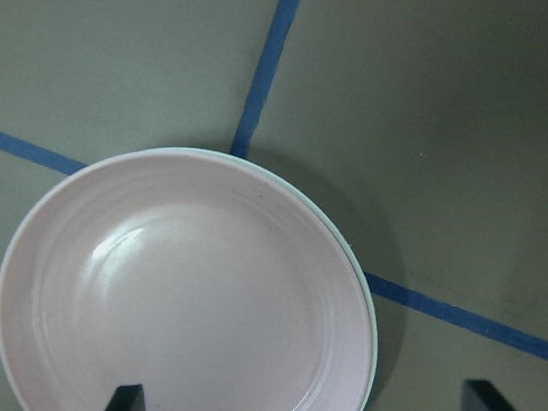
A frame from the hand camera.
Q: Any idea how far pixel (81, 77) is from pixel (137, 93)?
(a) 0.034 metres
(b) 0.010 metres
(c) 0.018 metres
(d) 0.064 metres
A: (a) 0.034 metres
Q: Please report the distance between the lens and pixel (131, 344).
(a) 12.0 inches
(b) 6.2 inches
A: (a) 12.0 inches
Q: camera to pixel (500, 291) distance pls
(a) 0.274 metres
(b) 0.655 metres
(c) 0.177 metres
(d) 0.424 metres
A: (a) 0.274 metres
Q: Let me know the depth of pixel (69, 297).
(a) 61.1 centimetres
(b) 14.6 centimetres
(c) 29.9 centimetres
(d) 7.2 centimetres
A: (c) 29.9 centimetres
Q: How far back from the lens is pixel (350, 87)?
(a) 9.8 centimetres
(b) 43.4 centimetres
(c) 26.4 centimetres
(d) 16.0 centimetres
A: (c) 26.4 centimetres
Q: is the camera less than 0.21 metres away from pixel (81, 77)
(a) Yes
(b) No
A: (b) No
